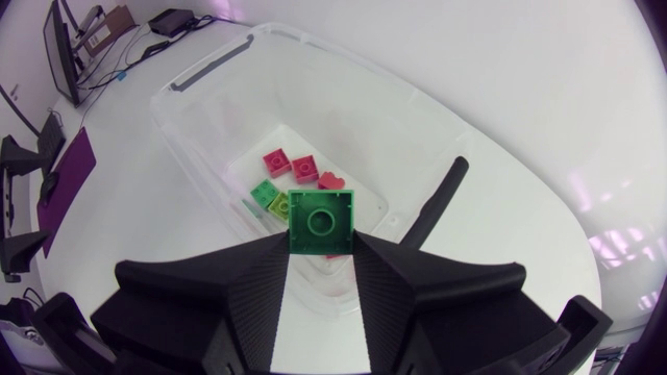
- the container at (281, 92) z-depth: 34.2 cm
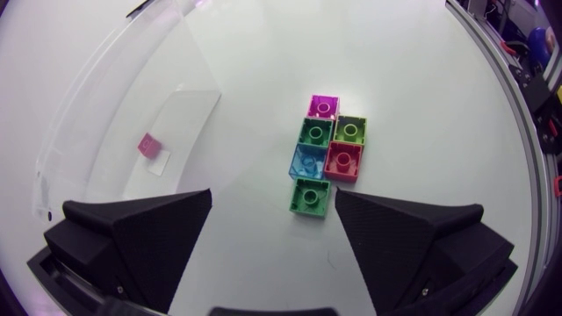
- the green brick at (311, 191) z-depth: 17.2 cm
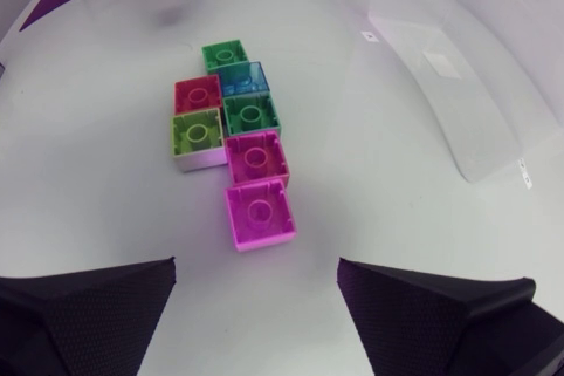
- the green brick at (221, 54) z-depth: 18.6 cm
